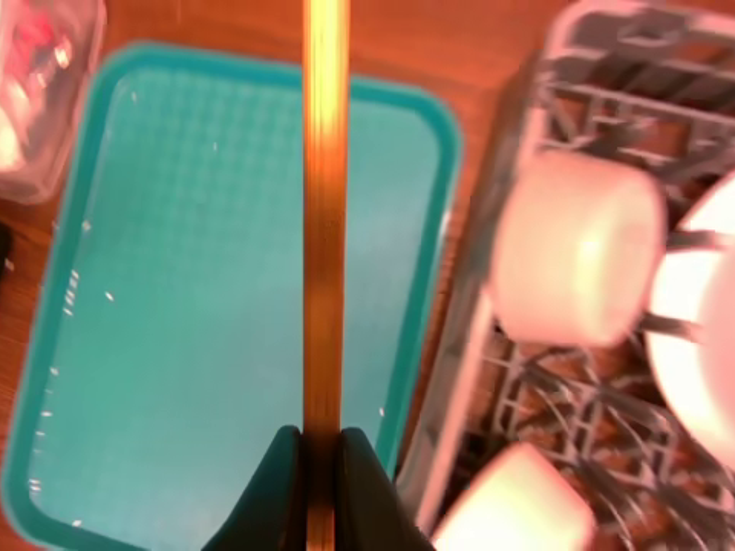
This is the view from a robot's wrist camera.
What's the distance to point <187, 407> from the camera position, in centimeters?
38.3 cm

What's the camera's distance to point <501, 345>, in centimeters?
37.4 cm

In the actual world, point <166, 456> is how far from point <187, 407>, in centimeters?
4.3 cm

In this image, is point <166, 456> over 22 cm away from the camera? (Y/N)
Y

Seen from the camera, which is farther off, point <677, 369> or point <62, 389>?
point <62, 389>

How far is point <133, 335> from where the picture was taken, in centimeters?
38.7 cm

